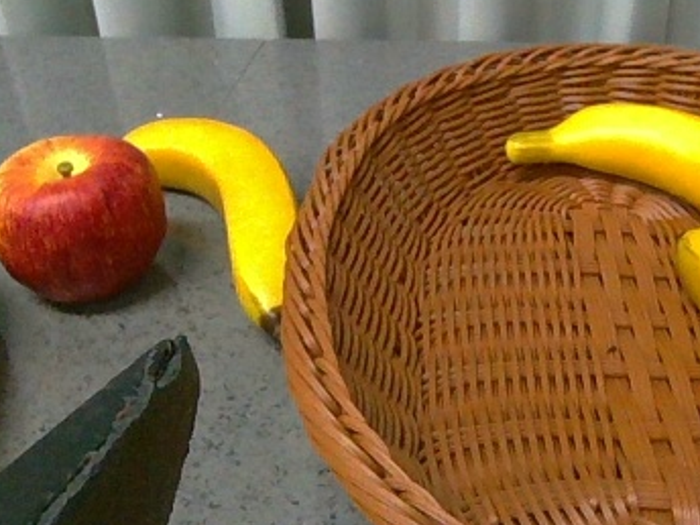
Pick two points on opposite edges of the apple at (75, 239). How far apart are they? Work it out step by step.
Physical span ≈ 7.3 cm
Edges: (75, 135), (75, 302)
Apparent span = 302 - 135 = 167 px
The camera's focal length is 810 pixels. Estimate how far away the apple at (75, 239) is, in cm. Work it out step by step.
Distance from the camera = focal length * physical span / apparent span = 810 * 7.3 / 167 = 35.4 cm
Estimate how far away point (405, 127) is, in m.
0.384
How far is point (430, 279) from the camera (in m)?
0.354
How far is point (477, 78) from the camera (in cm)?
41.5
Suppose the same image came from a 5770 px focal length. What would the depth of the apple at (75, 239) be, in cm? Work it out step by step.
Distance from the camera = focal length * physical span / apparent span = 5770 * 7.3 / 167 = 252.2 cm
